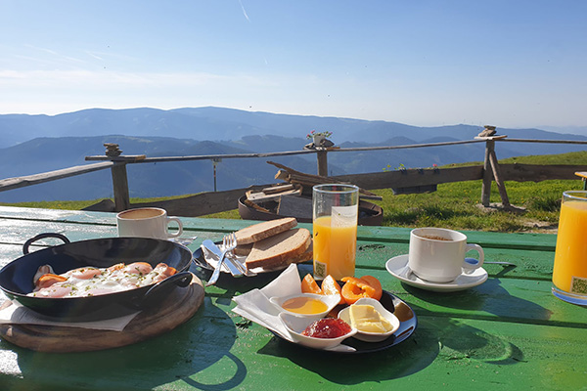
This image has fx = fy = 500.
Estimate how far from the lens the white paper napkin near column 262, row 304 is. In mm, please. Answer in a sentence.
Seen from the camera, the white paper napkin near column 262, row 304 lies at a depth of 653 millimetres.

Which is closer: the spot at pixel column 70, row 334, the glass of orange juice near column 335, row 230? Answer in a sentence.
Of the spot at pixel column 70, row 334 and the glass of orange juice near column 335, row 230, the shallower in depth is the spot at pixel column 70, row 334.

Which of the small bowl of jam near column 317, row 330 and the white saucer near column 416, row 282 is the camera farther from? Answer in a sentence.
Of the pair the small bowl of jam near column 317, row 330 and the white saucer near column 416, row 282, the one farther out is the white saucer.

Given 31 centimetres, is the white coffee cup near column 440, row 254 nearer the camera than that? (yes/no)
no

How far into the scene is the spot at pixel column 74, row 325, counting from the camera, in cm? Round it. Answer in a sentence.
From where the picture was taken, the spot at pixel column 74, row 325 is about 61 centimetres away.

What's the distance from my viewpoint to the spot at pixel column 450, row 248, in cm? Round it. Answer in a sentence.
Relative to the camera, the spot at pixel column 450, row 248 sits at a depth of 73 centimetres.

